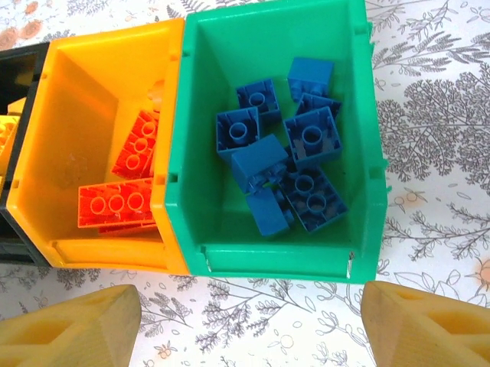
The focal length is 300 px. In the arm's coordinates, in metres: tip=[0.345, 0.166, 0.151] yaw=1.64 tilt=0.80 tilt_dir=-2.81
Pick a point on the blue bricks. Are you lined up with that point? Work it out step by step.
Blue bricks: pixel (284, 160)
Spot straight below the gripper: (298, 288)
Offset right in the image ≈ 0.002 m
Offset up in the image ≈ 0.078 m
Image right, in the arm's axes = (cos(yaw), sin(yaw)) = (cos(1.64), sin(1.64)) = (-0.069, 0.998)
Image up, in the arm's axes = (-sin(yaw), cos(yaw)) = (-0.998, -0.069)
Move = offset right × image right + offset up × image up = 0.002 × (-0.069, 0.998) + 0.078 × (-0.998, -0.069) = (-0.078, -0.003) m
New position = tip + move = (0.345, 0.166) + (-0.078, -0.003) = (0.267, 0.163) m
Distance to move = √((-0.078)² + (-0.003)²) = 0.078 m
Lined up (within 0.02 m)? 0.078 ≥ 0.02, so no
